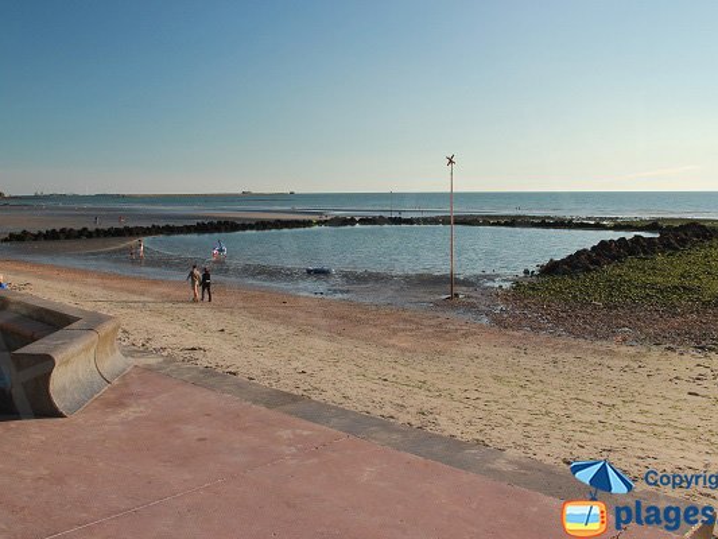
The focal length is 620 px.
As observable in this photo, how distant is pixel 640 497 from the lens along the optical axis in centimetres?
445

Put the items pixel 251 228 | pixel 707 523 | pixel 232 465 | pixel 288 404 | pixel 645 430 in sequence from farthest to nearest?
1. pixel 251 228
2. pixel 645 430
3. pixel 288 404
4. pixel 232 465
5. pixel 707 523

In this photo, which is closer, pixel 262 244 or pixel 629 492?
pixel 629 492

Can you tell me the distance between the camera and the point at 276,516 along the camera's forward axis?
13.3 feet

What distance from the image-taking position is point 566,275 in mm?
30996

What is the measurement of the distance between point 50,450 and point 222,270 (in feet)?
102

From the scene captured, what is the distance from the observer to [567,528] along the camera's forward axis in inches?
155

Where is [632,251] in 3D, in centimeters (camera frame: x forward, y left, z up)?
(3932, -1729, 115)

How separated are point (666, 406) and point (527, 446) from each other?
4284mm

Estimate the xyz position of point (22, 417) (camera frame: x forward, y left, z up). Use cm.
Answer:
(588, 323, -142)

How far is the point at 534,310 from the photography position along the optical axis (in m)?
22.0

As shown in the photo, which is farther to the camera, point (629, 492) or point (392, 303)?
point (392, 303)

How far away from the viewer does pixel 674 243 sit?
142 ft

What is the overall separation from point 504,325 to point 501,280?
1252 cm

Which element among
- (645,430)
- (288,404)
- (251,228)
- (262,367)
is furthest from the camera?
(251,228)

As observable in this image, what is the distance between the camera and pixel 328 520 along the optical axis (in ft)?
13.2

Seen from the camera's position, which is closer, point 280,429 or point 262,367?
point 280,429

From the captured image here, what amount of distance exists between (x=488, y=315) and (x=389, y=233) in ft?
171

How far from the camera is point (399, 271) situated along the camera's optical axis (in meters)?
35.7

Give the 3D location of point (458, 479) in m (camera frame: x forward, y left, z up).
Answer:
(4.67, -0.75, -1.58)

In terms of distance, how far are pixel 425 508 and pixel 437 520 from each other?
0.18m

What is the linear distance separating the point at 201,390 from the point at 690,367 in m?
11.4

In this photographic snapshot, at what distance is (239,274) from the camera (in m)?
33.8
